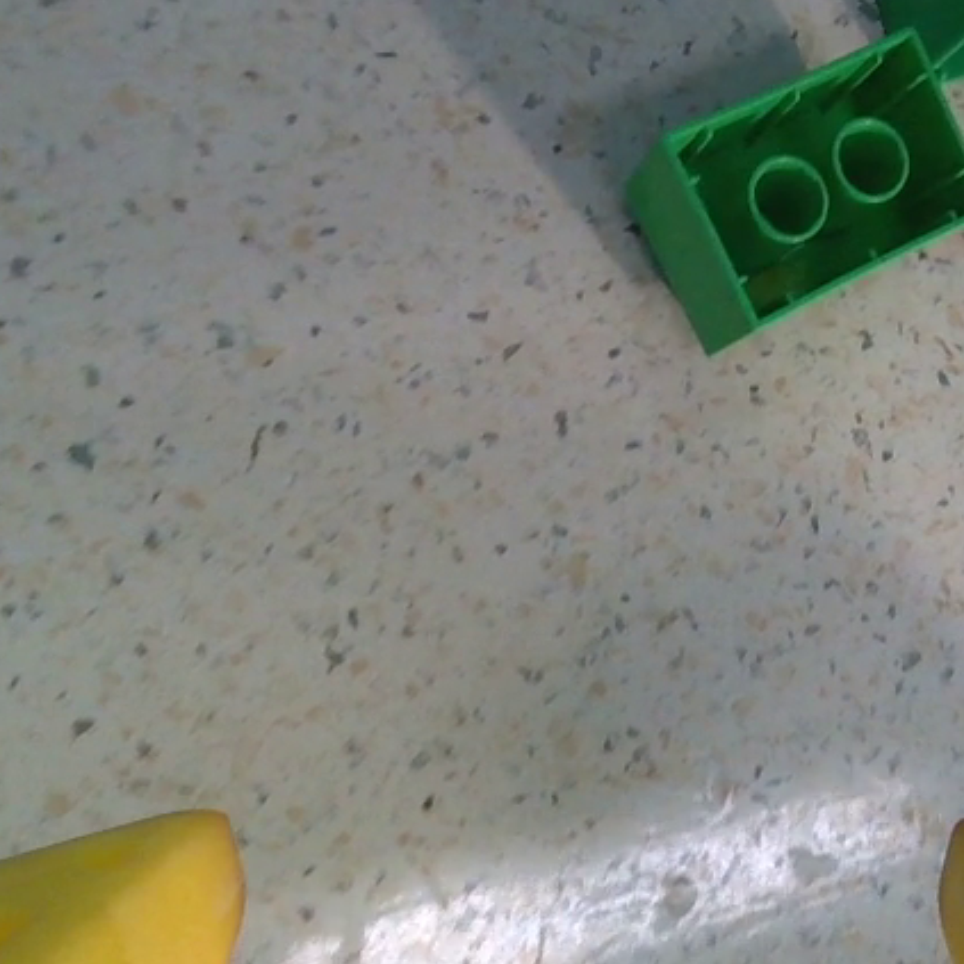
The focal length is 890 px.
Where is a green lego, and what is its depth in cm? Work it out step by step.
Pixel: (782, 197)
Endpoints: (658, 259), (951, 112)
Apparent size = √((951 - 658)² + (259 - 112)²) = 328 px
Real size ≈ 5.1 cm
Distance from the camera = focal length · real size / apparent size = 890 · 5.1 / 328 = 13.8 cm
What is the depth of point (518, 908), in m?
0.144
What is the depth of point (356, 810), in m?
0.139
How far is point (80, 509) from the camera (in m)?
0.130
